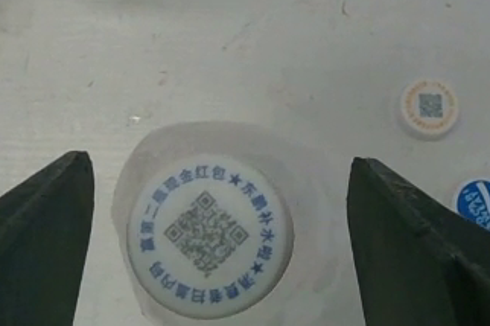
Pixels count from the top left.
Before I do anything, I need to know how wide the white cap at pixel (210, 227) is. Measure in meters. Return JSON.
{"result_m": 0.028}
